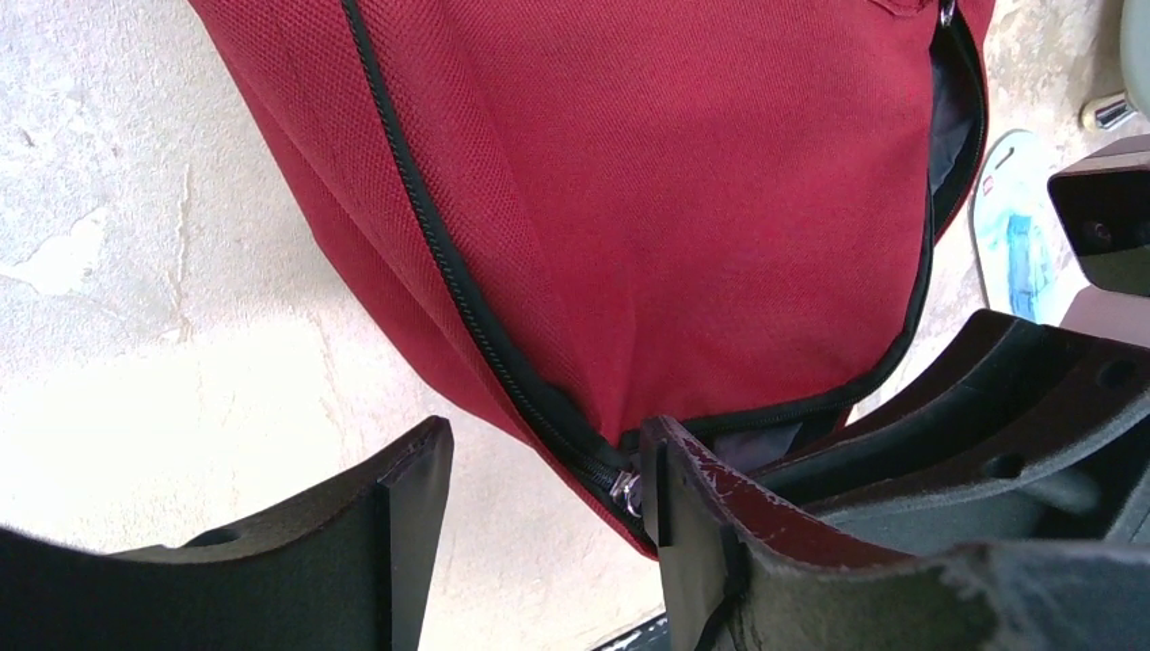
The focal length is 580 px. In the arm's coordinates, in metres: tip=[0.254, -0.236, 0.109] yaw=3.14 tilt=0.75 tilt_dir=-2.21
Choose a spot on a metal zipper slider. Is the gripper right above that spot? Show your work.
Metal zipper slider: pixel (624, 491)
Spot straight below the gripper: (540, 418)
Gap right in the picture ≈ 0.023 m
Gap up in the picture ≈ -0.024 m
Picture right, in the arm's axes = (cos(yaw), sin(yaw)) = (cos(3.14), sin(3.14)) = (-1.000, 0.002)
Picture up, in the arm's axes = (-sin(yaw), cos(yaw)) = (-0.002, -1.000)
Move = gap right × picture right + gap up × picture up = 0.023 × (-1.000, 0.002) + (-0.024) × (-0.002, -1.000) = (-0.023, 0.024) m
Target = tip + move = (0.254, -0.236) + (-0.023, 0.024) = (0.231, -0.212) m
Distance to move = √((-0.023)² + 0.024²) = 0.033 m
Lined up (within 0.02 m)? 0.033 ≥ 0.02, so no
